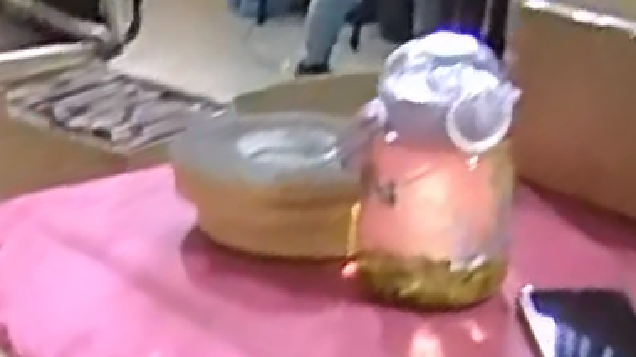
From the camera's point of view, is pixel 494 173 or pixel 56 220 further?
pixel 56 220

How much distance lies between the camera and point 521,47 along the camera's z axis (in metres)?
1.00

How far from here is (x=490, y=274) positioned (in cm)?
82.9

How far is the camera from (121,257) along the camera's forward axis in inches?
34.68

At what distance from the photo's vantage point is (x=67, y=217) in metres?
0.95

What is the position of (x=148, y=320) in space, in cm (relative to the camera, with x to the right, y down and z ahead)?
(-11.2, 9.5, 79.3)

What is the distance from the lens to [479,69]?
0.80 meters

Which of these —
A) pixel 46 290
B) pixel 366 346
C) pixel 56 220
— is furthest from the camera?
pixel 56 220

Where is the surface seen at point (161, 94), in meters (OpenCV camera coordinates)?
(-0.322, -0.173, 2.503)

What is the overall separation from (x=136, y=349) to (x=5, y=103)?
1690 millimetres

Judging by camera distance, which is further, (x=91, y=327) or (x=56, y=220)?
(x=56, y=220)

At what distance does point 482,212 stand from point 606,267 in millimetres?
156

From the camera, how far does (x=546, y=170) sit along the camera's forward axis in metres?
1.02

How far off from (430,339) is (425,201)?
3.57 inches

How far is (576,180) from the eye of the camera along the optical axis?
995 mm

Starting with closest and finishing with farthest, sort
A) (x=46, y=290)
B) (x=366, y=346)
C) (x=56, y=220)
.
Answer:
(x=366, y=346), (x=46, y=290), (x=56, y=220)

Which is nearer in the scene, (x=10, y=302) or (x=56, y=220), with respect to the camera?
(x=10, y=302)

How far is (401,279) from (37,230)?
0.29 meters

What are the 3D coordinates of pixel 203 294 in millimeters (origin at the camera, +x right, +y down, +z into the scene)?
(-79, 80, 825)

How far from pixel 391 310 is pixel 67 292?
0.738 feet

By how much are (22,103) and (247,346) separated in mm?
1694

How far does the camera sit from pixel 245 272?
34.16 inches

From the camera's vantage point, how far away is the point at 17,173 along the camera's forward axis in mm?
1874
